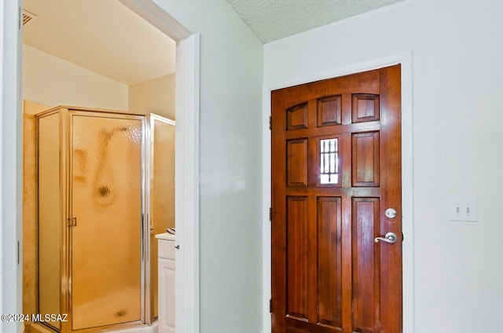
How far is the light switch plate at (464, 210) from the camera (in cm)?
153.3
